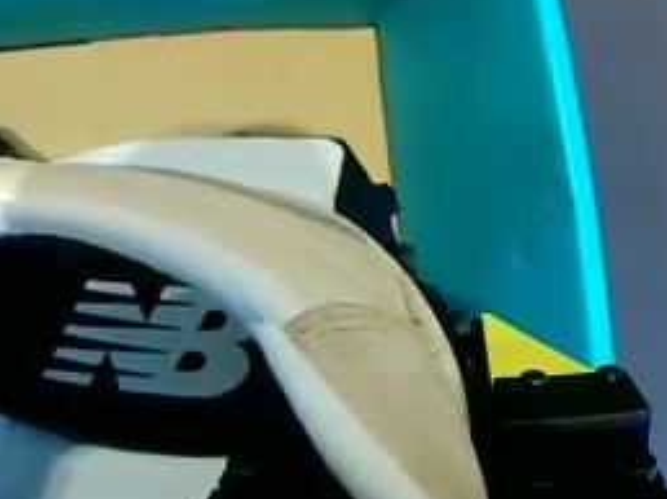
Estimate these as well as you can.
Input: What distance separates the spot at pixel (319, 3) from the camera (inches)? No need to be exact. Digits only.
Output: 9
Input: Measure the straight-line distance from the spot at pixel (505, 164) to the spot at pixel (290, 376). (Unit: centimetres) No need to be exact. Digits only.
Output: 12
